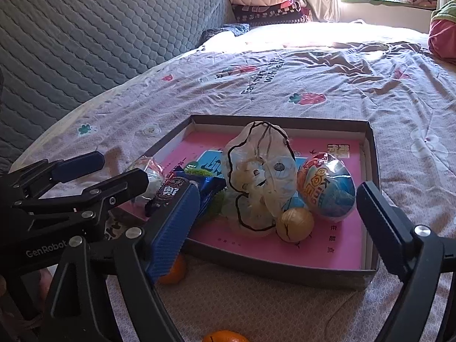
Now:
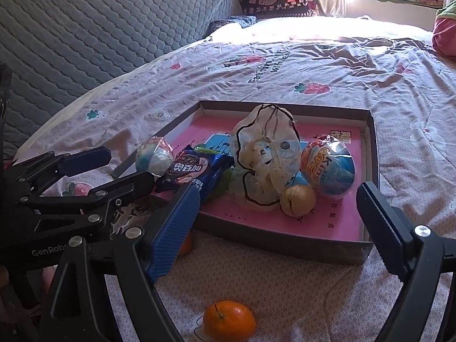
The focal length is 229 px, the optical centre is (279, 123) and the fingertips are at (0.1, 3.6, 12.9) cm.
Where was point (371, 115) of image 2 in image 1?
[369, 126]
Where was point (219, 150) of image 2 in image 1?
[211, 169]
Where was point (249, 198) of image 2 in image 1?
[242, 223]
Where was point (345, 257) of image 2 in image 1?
[346, 284]
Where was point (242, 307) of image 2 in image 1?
[240, 338]
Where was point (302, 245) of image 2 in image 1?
[300, 273]
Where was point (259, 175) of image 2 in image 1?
[253, 198]
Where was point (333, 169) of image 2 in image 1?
[332, 191]
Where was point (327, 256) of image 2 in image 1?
[327, 283]
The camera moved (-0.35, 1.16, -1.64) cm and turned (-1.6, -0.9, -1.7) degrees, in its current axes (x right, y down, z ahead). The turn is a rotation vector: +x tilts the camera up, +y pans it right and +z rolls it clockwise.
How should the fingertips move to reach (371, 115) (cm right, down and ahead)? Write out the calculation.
In image 1: (369, 126)
Lens distortion: small
Without the rotation = (369, 126) rotated by (1.6, 0.9, 1.7) degrees = (373, 122)
Parallax in y = 122 - 115 = 7 px, too small to triangulate
Depth by eye: about 30.3 cm
Right of the camera: about 12.9 cm
Down from the camera: about -1.0 cm
From the fingertips = (right, down, depth) - fingertips = (12.9, -1.0, 30.3) - (0.1, 3.6, 12.9) = (12.8, -4.6, 17.4) cm
Between the fingers? no
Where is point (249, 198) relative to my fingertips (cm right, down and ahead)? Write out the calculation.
In image 1: (242, 223)
Lens distortion: too large to triangulate
Depth by eye: about 20.4 cm
Right of the camera: about -2.8 cm
Down from the camera: about 7.0 cm
From the fingertips = (right, down, depth) - fingertips = (-2.8, 7.0, 20.4) - (0.1, 3.6, 12.9) = (-2.9, 3.4, 7.5) cm
Between the fingers? no
